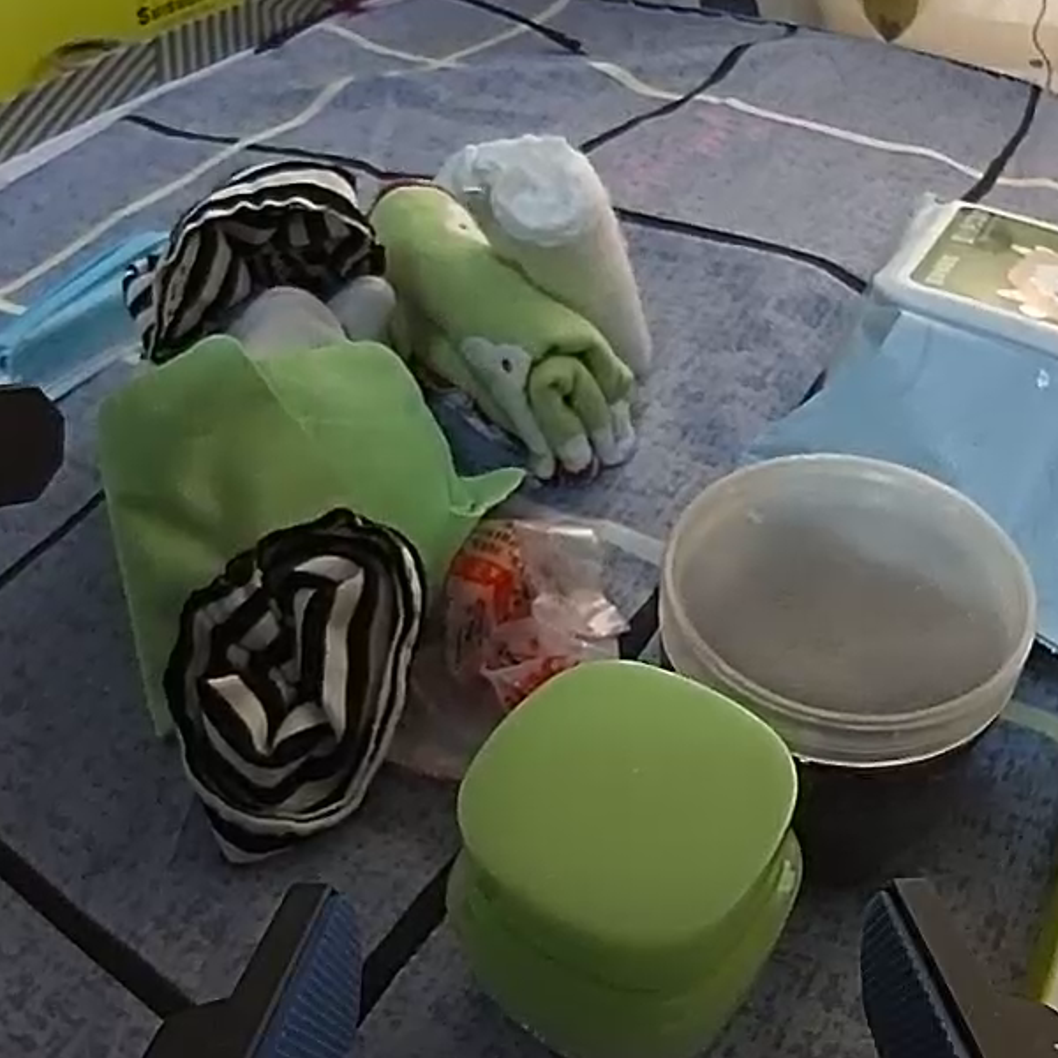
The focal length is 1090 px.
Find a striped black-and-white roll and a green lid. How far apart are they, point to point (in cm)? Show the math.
Striped black-and-white roll: at (288, 670), depth ≈ 21.8 cm
Green lid: at (630, 806), depth ≈ 16.1 cm
Gap across the image ≈ 7.1 cm
Depth gap = 21.8 - 16.1 = 5.7 cm
Distance = √(gap across the image² + depth gap²) = √(7.1² + 5.7²) = 9.1 cm
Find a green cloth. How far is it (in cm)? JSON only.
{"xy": [475, 320], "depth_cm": 27.8}
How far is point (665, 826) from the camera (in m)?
0.158
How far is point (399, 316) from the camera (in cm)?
29.7
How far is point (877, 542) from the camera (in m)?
0.203
